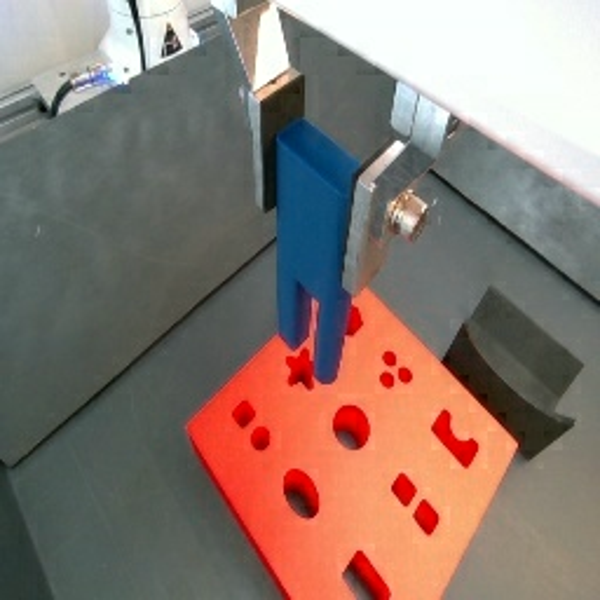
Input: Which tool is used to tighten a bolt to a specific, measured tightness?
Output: A torque wrench
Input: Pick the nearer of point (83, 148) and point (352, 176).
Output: Pretty sure it's point (352, 176).
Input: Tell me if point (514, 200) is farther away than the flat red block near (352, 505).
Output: yes
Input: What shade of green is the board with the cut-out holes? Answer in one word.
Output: Red
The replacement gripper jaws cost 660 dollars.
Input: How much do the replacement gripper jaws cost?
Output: The replacement gripper jaws cost 660 dollars.
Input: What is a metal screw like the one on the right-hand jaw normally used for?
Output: It is normally used to fasten parts together.
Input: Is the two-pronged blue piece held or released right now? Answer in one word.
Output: Held
